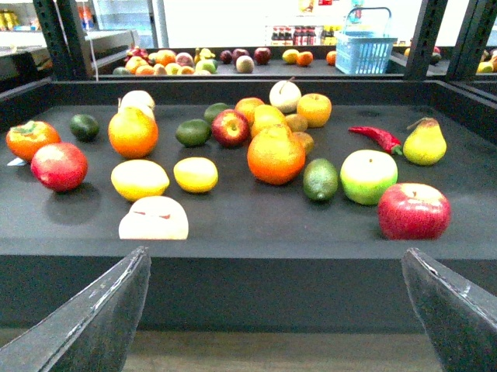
Depth of the red apple at (413,209) from the viewer in cm? Just the number.
Answer: 37.6
Would a 20 cm advance of the TCP along its approach vector fall short of the green-white apple at (368,172)? Write 1 for yes and 0 for no.
Answer: 1
Should you shift left or right to be lined up with the green-white apple at (368,172)?
Answer: right
How far must I translate sideways so my jaws align with the red apple at (413,209) in cm? Just the number. Use signs: + is right.
Answer: 19.2
